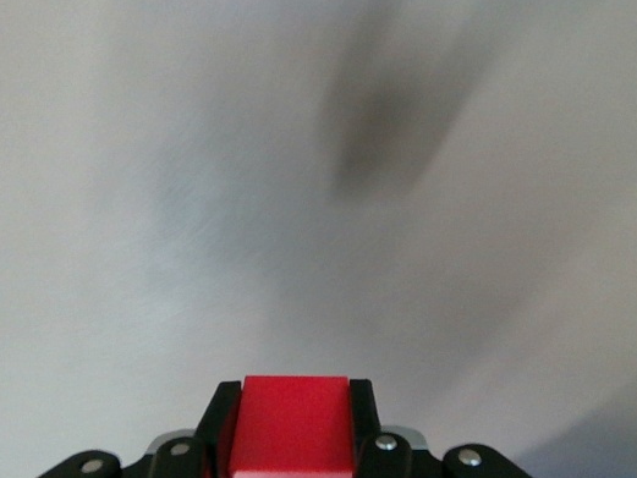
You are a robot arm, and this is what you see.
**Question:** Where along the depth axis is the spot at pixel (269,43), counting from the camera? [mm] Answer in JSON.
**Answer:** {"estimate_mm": 191}

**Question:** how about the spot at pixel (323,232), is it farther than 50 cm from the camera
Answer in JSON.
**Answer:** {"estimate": false}

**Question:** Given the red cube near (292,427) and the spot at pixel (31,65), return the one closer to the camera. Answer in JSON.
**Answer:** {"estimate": "red cube near (292,427)"}

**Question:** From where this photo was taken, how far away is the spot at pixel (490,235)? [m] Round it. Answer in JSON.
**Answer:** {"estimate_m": 0.25}

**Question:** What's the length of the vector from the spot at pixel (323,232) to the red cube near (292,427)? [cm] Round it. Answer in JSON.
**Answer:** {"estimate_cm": 12}

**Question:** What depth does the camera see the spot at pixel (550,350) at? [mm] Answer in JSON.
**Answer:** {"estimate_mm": 299}

